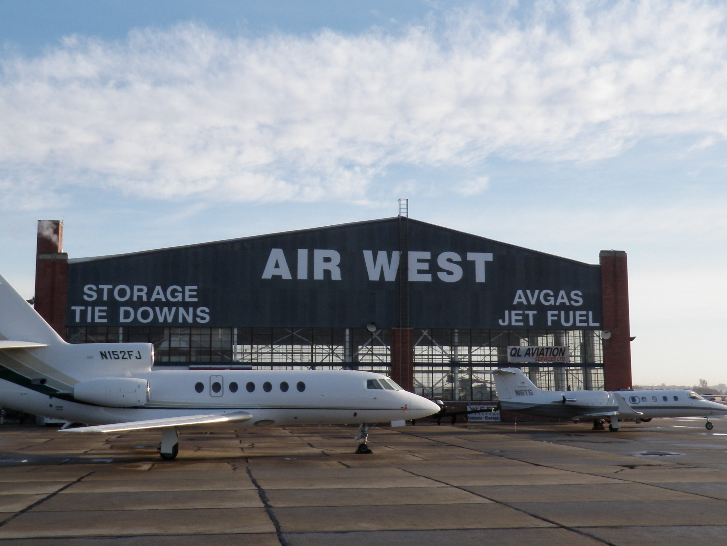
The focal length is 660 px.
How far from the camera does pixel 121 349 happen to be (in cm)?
2181

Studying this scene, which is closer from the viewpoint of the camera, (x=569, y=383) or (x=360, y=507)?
(x=360, y=507)

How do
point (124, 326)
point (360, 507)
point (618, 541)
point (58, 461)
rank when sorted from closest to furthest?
1. point (618, 541)
2. point (360, 507)
3. point (58, 461)
4. point (124, 326)

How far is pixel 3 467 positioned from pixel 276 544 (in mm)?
13385

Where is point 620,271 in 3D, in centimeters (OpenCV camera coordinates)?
(1751, -11, 4518)

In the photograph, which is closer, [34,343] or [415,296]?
[34,343]

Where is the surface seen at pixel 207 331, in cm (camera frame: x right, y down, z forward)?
(-982, 371, 4108)

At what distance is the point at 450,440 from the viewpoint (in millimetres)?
28431

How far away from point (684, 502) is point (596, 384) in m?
33.7

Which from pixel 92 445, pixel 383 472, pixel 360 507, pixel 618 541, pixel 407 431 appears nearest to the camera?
pixel 618 541

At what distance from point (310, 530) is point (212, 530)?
1536 millimetres

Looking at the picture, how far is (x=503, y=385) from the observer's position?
38.1 metres

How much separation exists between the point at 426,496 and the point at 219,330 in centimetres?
2972

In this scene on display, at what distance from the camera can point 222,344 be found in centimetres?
4113

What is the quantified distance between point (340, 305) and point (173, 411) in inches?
834

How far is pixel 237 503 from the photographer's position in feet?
41.2

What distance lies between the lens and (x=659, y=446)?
2640 centimetres

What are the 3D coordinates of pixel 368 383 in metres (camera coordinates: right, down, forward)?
(0.18, 3.80, 22.60)

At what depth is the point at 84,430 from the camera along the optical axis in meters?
16.5

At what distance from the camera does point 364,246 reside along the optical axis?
42.5m

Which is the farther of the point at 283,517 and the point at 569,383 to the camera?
the point at 569,383

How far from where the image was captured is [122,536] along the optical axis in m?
9.78

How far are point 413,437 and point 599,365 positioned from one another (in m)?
20.2
